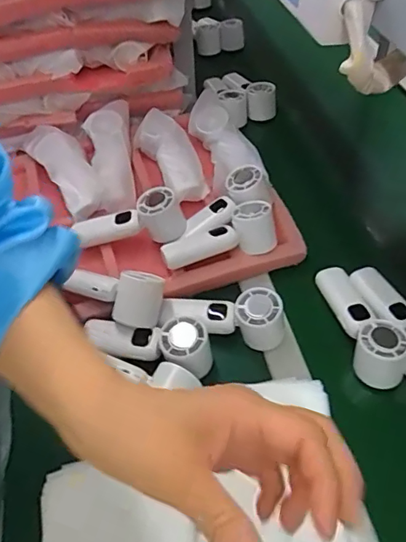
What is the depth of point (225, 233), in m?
0.62
